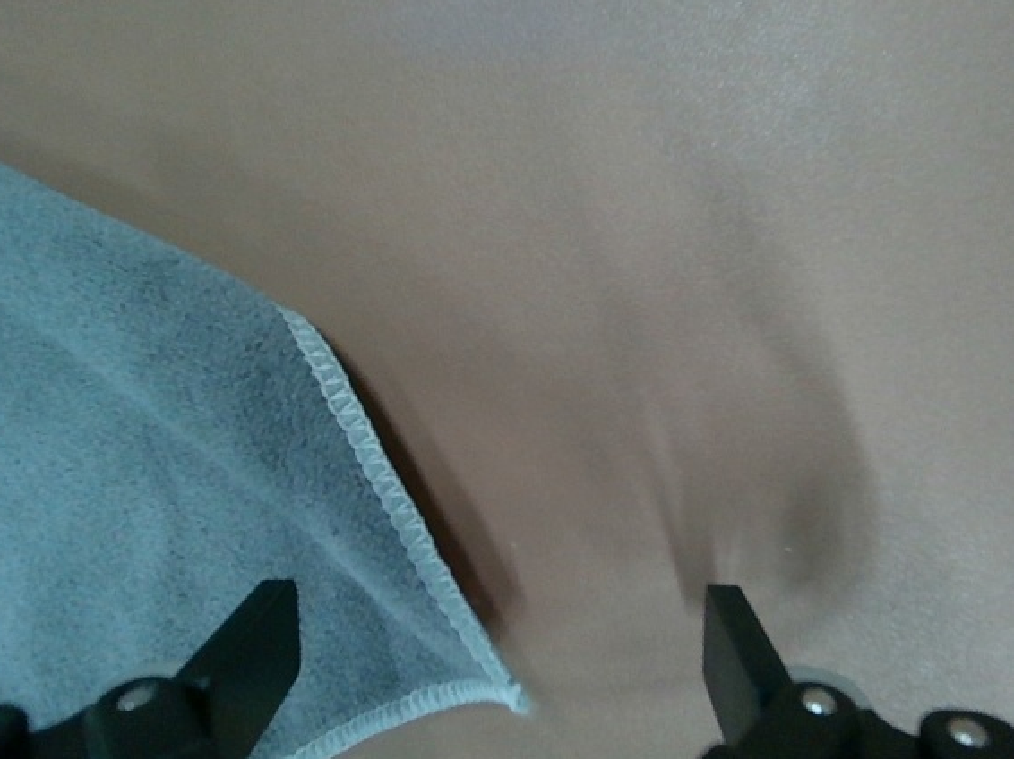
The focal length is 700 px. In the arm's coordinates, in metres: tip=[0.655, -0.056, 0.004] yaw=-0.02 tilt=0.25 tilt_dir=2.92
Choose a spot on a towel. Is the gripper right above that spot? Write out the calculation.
Towel: at (181, 477)
Going straight down, the gripper lands at: (508, 598)
Error right in the image ≈ -0.094 m
Error up in the image ≈ 0.024 m
Image right, in the arm's axes = (cos(yaw), sin(yaw)) = (cos(-0.02), sin(-0.02)) = (1.000, -0.020)
Image up, in the arm's axes = (-sin(yaw), cos(yaw)) = (0.020, 1.000)
Move = error right × image right + error up × image up = -0.094 × (1.000, -0.020) + 0.024 × (0.020, 1.000) = (-0.094, 0.026) m
Target = tip + move = (0.655, -0.056) + (-0.094, 0.026) = (0.561, -0.030) m
Length of the move = √((-0.094)² + 0.026²) = 0.098 m
Lined up (within 0.02 m)? 0.098 ≥ 0.02, so no
